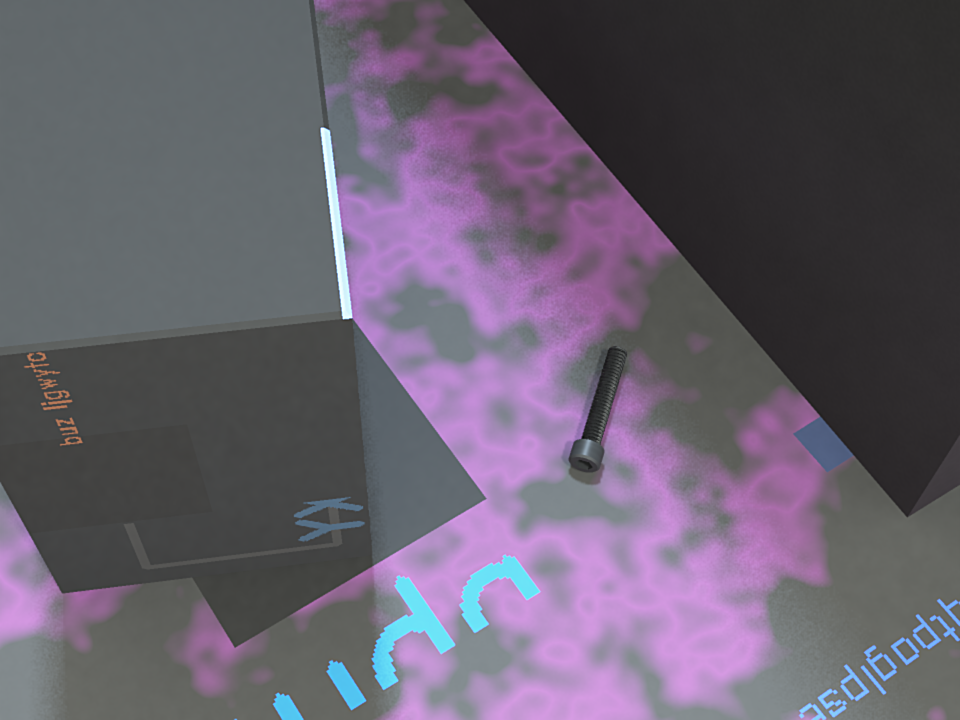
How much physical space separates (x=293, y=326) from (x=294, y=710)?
0.083 metres

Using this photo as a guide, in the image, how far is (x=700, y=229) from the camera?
290 millimetres

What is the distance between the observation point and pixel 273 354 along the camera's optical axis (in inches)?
7.93

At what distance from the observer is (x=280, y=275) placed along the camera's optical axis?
199 mm

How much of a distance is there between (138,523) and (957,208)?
140 mm

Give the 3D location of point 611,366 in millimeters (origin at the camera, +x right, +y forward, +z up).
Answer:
(26, 281, -1)

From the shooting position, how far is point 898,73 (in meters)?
0.215

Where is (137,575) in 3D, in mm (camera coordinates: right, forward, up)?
(-61, 255, -38)

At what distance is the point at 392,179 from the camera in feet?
1.019

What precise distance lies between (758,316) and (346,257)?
0.280 ft

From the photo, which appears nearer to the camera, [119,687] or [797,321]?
[119,687]

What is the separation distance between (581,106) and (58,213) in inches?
5.50

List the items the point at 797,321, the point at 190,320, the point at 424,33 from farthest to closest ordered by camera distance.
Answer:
the point at 424,33 > the point at 797,321 > the point at 190,320

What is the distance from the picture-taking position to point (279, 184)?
20.7 centimetres

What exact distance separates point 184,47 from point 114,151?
0.022m

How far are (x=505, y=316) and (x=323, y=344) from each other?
0.313 ft

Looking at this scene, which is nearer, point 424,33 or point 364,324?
point 364,324

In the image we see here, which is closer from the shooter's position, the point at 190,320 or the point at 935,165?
the point at 190,320

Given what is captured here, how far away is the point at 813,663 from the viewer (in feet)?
0.836

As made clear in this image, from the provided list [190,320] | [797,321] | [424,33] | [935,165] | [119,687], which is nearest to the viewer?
[190,320]

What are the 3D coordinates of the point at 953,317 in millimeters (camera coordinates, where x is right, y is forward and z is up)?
(76, 230, 7)

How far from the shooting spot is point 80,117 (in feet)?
0.700

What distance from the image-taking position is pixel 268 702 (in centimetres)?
24.8
